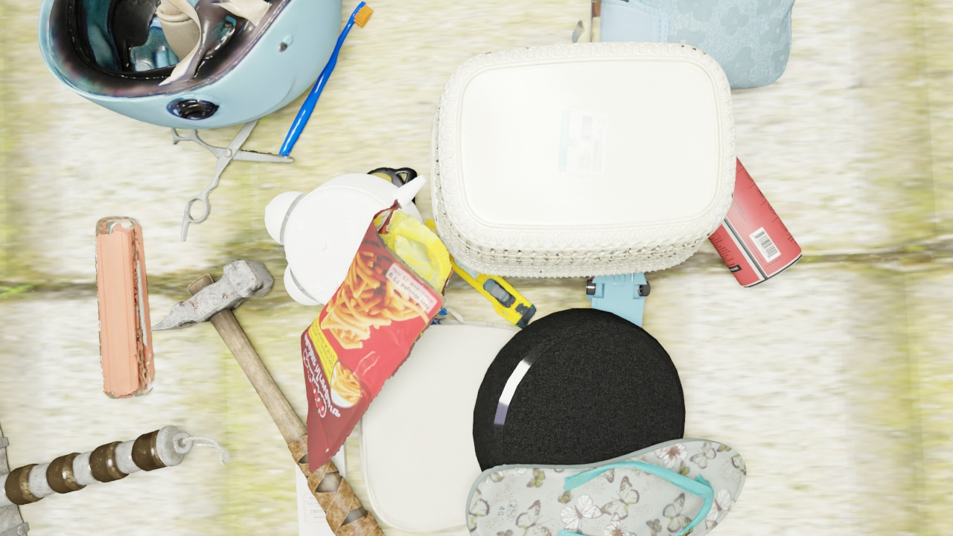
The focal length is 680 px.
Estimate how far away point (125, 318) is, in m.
0.66
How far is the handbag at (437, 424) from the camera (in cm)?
64.8
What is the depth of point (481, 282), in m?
0.67
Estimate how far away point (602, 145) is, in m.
0.46
